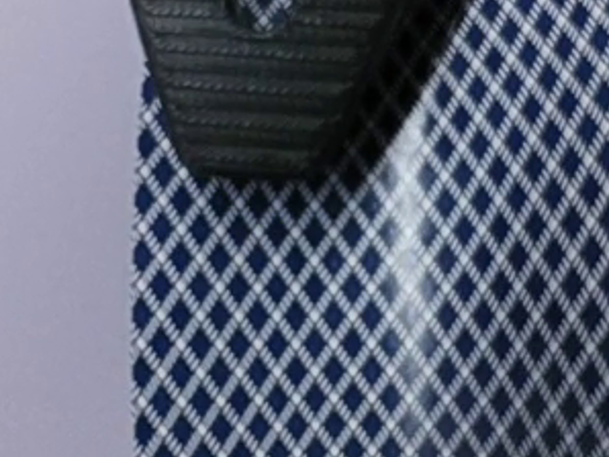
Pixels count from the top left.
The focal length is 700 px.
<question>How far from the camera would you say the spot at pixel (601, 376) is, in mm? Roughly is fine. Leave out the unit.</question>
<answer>60</answer>
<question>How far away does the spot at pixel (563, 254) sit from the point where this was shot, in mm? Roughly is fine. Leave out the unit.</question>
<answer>62</answer>
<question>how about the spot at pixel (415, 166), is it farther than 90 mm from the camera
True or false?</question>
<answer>false</answer>
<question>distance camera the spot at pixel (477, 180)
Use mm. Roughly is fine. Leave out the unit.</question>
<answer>64</answer>
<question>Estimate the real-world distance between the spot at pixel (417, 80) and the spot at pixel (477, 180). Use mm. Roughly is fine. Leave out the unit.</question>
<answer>11</answer>
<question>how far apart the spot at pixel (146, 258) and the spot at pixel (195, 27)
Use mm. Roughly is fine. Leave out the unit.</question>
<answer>25</answer>
